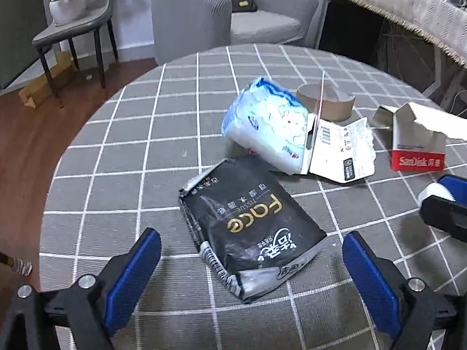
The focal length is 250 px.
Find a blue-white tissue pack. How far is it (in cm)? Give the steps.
Pixel: (266, 118)
Endpoints: (234, 100), (305, 144)
Apparent span = sqrt((305 - 234)**2 + (144 - 100)**2) = 84 px
Physical span ~ 5.8 cm
Depth = focal length * physical span / apparent span = 250 * 5.8 / 84 = 17.3 cm
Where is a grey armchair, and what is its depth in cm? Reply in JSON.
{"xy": [192, 17], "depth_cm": 73.3}
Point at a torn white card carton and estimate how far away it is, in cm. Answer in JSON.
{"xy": [417, 149], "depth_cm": 18.6}
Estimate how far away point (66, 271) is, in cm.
10.6
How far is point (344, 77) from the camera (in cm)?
29.8
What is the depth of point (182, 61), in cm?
28.3
